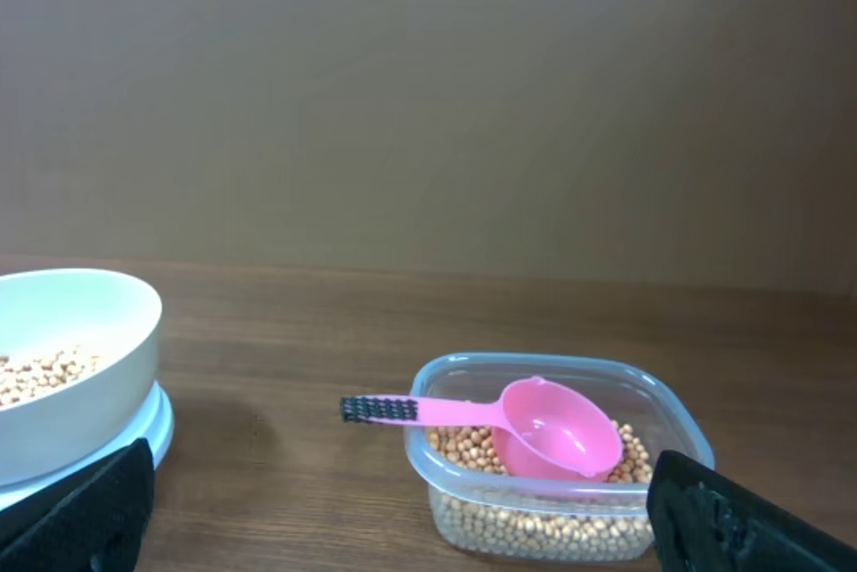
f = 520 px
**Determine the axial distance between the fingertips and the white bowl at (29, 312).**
24.9 cm

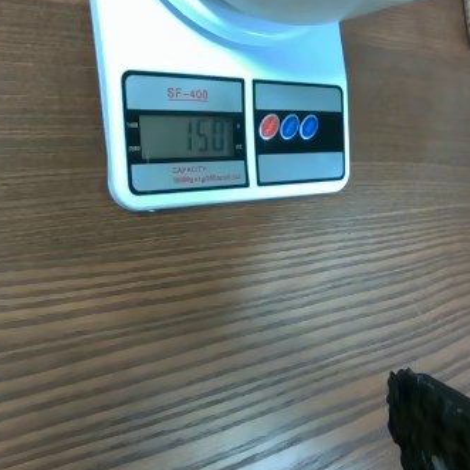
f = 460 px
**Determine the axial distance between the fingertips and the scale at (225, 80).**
16.8 cm

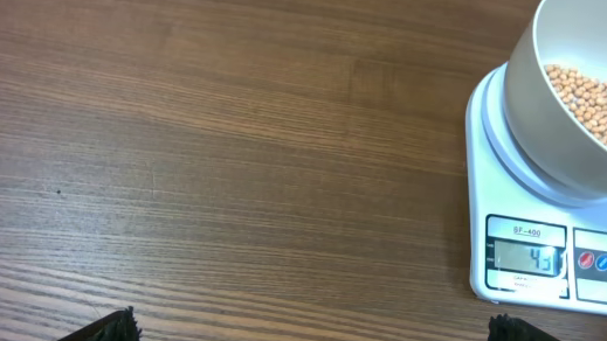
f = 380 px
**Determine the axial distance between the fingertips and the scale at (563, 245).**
17.1 cm

